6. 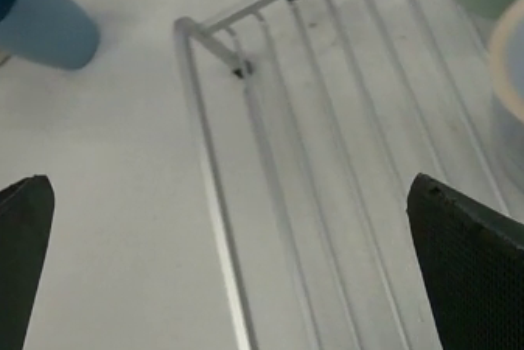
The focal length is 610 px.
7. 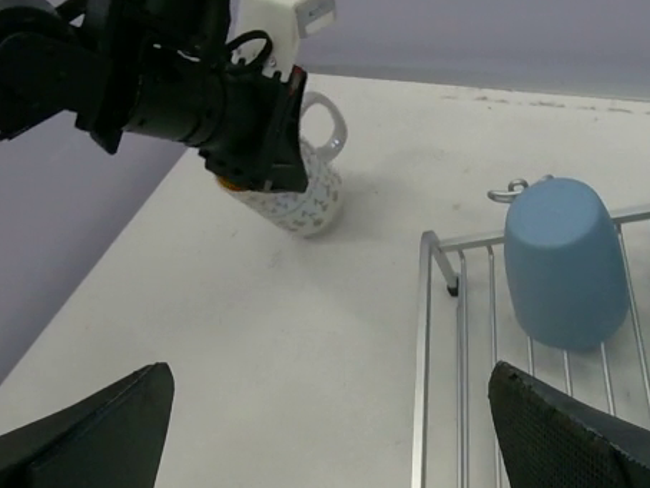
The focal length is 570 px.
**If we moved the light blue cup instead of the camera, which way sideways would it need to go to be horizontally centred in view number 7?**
Left.

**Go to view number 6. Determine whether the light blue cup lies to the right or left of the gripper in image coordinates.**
Left.

